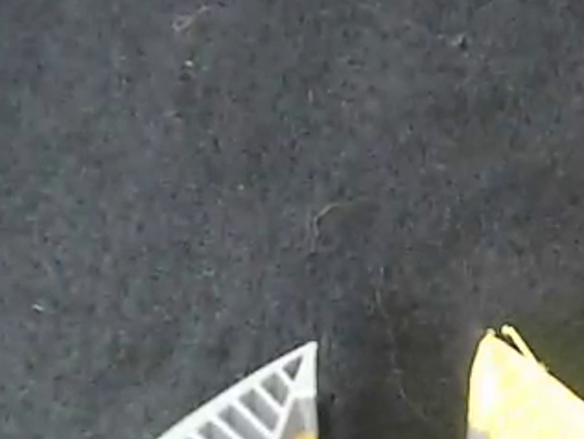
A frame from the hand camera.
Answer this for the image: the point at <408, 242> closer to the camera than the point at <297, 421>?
Nope

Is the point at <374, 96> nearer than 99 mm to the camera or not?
Nope

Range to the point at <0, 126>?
Depth: 141 mm.

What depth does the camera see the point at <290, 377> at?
Looks like 119 mm.

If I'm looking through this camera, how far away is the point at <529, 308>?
Maybe 132 mm.

